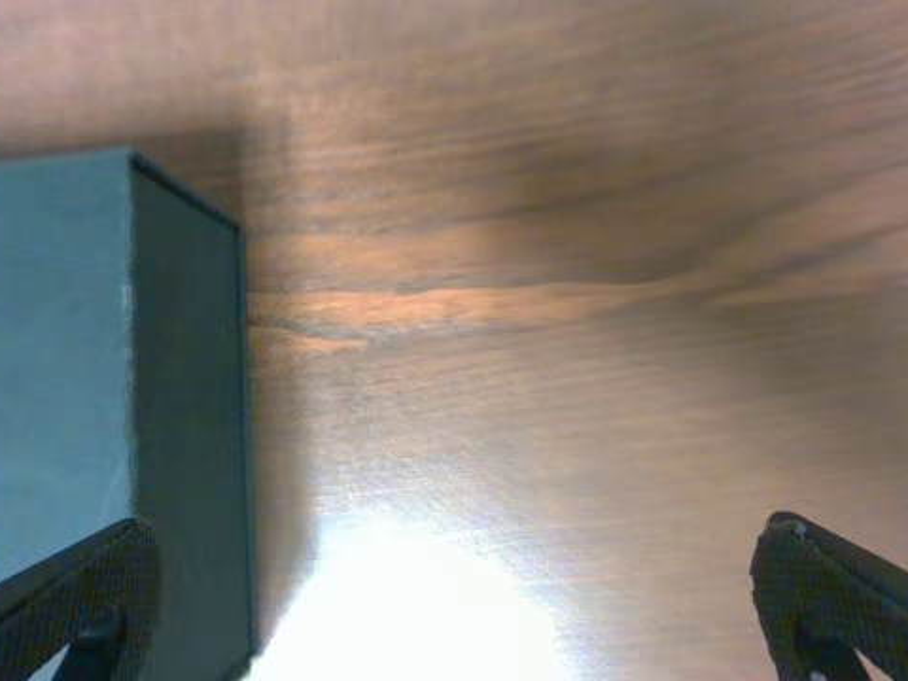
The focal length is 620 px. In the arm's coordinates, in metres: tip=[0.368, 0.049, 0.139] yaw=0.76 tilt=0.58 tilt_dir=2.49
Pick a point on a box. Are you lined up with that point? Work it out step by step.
Box: at (52, 350)
Going straight down, the gripper lands at: (491, 478)
Offset right in the image ≈ -0.125 m
Offset up in the image ≈ 0.041 m
Image right, in the arm's axes = (cos(yaw), sin(yaw)) = (cos(0.76), sin(0.76)) = (0.725, 0.689)
Image up, in the arm's axes = (-sin(yaw), cos(yaw)) = (-0.689, 0.725)
Move = offset right * image right + offset up * image up = -0.125 * (0.725, 0.689) + 0.041 * (-0.689, 0.725) = (-0.119, -0.056) m
Goal = tip + move = (0.368, 0.049) + (-0.119, -0.056) = (0.249, -0.007) m
Distance to move = sqrt((-0.119)^2 + (-0.056)^2) = 0.132 m
Lined up (within 0.02 m)? 0.132 >= 0.02, so no
